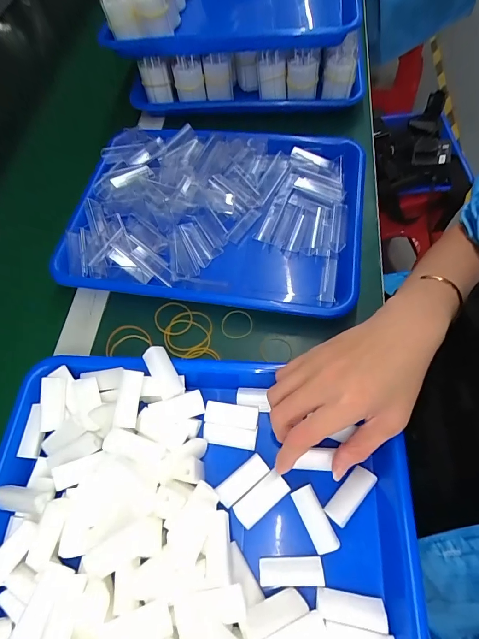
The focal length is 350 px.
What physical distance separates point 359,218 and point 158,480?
32.8 centimetres

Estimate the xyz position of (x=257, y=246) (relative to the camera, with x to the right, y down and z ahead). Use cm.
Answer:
(2.1, -8.5, 41.5)

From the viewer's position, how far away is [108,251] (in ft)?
1.28

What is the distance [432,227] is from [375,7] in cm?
83.0

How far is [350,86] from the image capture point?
0.47m

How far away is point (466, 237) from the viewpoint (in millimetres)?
368

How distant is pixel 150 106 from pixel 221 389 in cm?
40.4

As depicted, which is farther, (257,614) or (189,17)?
(189,17)

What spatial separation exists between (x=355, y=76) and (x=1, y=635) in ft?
2.18

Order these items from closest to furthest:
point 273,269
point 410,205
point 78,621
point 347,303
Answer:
point 78,621, point 347,303, point 273,269, point 410,205

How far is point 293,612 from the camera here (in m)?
0.24

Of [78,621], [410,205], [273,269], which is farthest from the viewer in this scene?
[410,205]

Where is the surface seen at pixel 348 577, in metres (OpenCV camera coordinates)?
(0.079, 0.188, 0.258)

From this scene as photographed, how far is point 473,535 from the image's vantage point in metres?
0.25

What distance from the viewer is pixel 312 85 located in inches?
18.48

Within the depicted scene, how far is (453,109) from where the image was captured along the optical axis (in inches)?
57.69

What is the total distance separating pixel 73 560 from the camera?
10.12 inches

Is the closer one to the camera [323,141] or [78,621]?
[78,621]

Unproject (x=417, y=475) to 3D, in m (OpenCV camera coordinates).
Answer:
(0.168, 0.147, 0.334)

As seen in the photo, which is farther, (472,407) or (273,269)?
(273,269)

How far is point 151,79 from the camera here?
1.560ft

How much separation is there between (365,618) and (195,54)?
0.59 m

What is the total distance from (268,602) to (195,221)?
1.167ft
